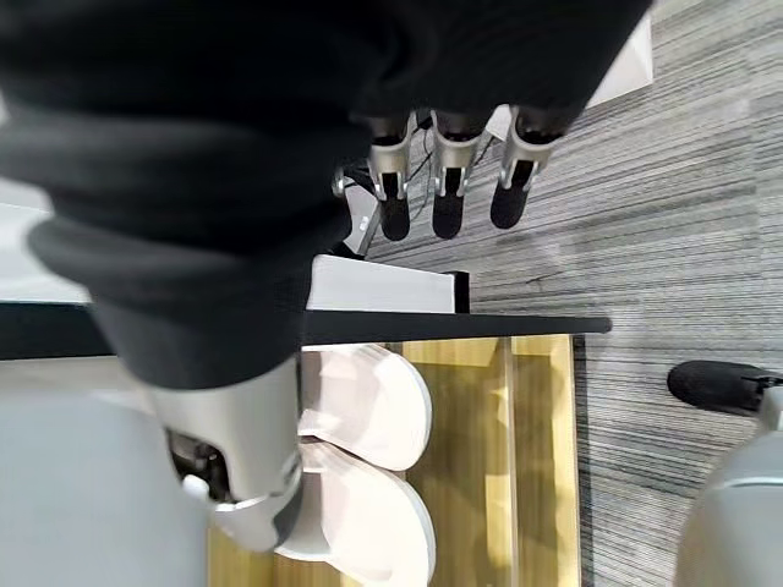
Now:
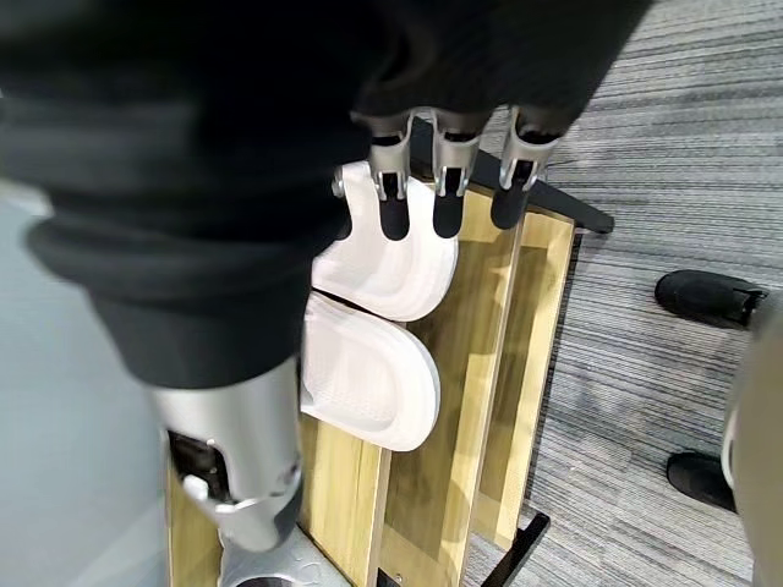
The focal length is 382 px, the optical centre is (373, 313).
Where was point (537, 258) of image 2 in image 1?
[541, 365]
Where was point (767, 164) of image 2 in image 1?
[740, 256]
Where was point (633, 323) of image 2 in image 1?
[655, 418]
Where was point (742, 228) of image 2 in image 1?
[734, 316]
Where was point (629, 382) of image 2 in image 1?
[668, 481]
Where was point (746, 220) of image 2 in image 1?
[737, 308]
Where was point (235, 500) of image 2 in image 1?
on the gripper
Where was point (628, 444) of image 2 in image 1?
hidden
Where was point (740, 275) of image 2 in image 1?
[747, 361]
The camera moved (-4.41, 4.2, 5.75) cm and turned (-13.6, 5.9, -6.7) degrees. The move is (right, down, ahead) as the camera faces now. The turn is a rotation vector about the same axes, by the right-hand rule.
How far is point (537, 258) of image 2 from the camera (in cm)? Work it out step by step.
Same point in image 1: (541, 365)
Lens distortion: small
With the camera's turn undone = (541, 365) rotated by (13.6, -5.9, 6.7) degrees = (493, 290)
Parallax in x = 493 - 537 = -44 px
Pixels from centre = 493 - 373 = 120 px
Depth = (focal length × move right - pixels from centre × move ahead) / parallax = (382 × (-4.41) - 120 × 5.75) / (-44) = (-1684.62 - 690) / (-44) = -2374.62 / (-44) = 54.0 cm
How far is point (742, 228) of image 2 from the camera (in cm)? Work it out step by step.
Same point in image 1: (734, 316)
Lens distortion: small
With the camera's turn undone = (734, 316) rotated by (13.6, -5.9, 6.7) degrees = (672, 265)
Parallax in x = 672 - 742 = -70 px
Pixels from centre = 672 - 373 = 299 px
Depth = (focal length × move right - pixels from centre × move ahead) / parallax = (382 × (-4.41) - 299 × 5.75) / (-70) = (-1684.62 - 1719.25) / (-70) = -3403.87 / (-70) = 48.6 cm
